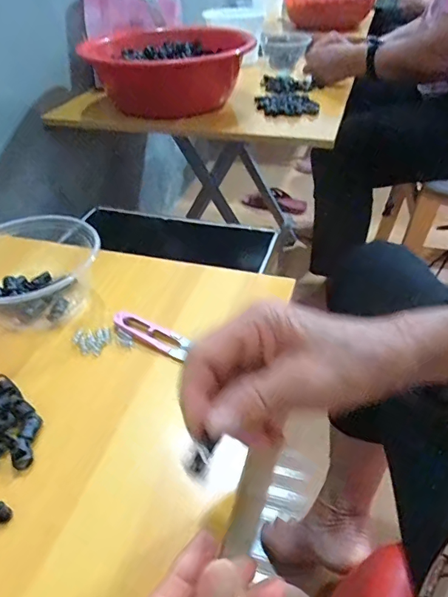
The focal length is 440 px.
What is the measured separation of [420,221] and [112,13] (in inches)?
34.16

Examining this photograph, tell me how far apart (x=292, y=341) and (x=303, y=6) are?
5.465 feet

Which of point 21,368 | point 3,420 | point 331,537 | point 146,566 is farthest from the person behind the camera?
point 331,537

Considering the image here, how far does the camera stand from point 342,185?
38.01 inches

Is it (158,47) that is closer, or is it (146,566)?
(146,566)

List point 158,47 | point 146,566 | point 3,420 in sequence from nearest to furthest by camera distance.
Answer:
1. point 146,566
2. point 3,420
3. point 158,47

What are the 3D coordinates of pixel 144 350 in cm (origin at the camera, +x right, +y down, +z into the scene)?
(-7.1, 4.6, 39.3)

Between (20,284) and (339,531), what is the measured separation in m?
0.524

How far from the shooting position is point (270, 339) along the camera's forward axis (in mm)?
235

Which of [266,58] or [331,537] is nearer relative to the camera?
[331,537]

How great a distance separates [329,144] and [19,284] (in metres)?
0.577

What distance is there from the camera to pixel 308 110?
0.872 meters

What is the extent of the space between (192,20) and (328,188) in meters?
1.368

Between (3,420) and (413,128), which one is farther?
(413,128)

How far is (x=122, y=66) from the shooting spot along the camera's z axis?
80.5cm

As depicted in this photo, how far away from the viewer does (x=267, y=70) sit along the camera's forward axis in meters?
1.182

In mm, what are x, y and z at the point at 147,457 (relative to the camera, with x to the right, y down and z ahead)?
(-55, 114, 316)

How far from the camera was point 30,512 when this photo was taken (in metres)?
0.288

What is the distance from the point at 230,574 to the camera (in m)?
0.188

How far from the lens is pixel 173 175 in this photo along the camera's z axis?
1.531 meters

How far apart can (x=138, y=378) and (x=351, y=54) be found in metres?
1.011

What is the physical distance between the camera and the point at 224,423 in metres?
0.223

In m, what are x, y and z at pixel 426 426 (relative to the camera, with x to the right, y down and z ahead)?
(0.198, 0.125, 0.430)
